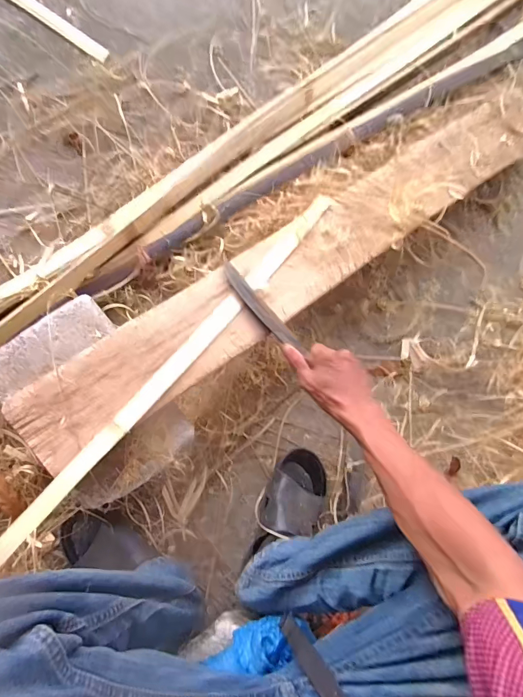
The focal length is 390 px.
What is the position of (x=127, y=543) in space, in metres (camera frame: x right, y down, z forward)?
(-0.202, 0.296, 0.524)

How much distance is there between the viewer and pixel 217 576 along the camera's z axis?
59.8cm

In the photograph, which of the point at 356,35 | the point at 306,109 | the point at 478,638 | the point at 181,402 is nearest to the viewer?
the point at 478,638

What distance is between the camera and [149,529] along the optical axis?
22.08 inches

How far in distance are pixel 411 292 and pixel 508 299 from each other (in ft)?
0.658

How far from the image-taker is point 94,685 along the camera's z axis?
0.754 feet

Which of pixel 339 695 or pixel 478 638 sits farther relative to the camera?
pixel 339 695

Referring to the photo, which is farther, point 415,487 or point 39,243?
point 39,243

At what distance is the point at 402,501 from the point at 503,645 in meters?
0.153

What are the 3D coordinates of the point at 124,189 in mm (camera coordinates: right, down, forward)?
(-251, -275, 717)

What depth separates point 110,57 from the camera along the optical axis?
0.779m

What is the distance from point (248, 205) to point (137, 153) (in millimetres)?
226

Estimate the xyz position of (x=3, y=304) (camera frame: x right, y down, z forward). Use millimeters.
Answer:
(-401, -64, 571)

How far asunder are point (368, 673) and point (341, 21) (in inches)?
44.14

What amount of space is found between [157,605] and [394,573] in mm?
285

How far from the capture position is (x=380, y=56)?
0.887 m

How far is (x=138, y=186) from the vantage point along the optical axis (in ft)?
2.380

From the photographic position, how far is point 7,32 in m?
0.743

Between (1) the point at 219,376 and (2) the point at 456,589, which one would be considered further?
(1) the point at 219,376

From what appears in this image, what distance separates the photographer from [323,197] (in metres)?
0.703

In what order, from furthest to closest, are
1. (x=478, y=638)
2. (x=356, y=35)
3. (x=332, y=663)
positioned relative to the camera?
(x=356, y=35), (x=332, y=663), (x=478, y=638)

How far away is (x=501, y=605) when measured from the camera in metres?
0.279

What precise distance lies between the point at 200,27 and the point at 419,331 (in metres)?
0.725
